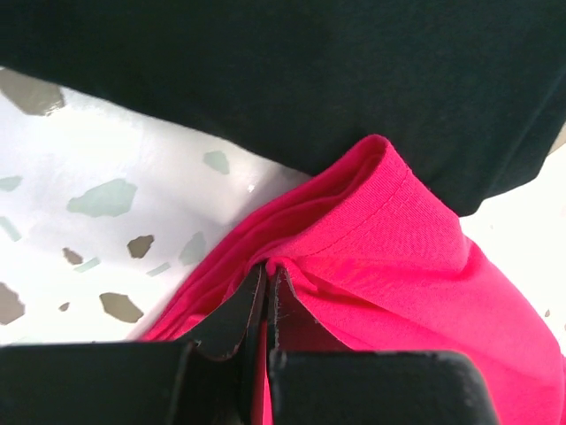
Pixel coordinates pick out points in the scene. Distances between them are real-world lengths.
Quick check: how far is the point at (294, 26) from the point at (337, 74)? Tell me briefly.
Approximately 20 millimetres.
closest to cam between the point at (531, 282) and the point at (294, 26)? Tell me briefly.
The point at (294, 26) is closer to the camera.
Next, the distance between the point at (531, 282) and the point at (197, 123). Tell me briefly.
My estimate is 235 millimetres.
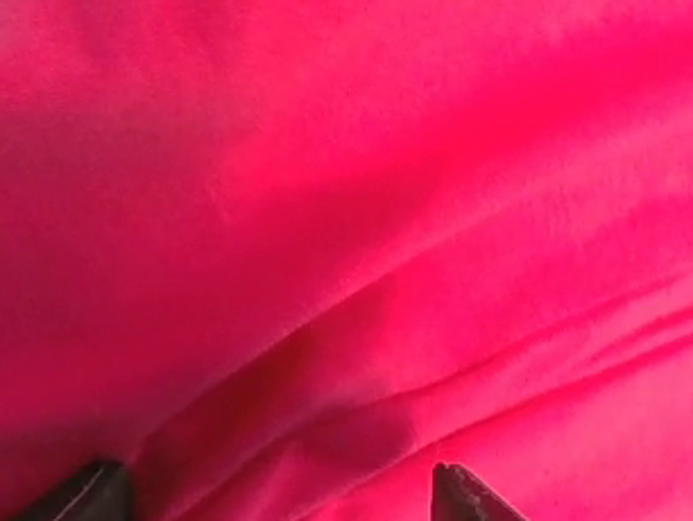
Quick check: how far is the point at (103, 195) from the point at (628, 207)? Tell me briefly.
Approximately 92 millimetres.
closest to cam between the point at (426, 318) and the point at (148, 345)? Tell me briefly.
The point at (148, 345) is closer to the camera.
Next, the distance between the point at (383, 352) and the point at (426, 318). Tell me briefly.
My estimate is 9 millimetres.
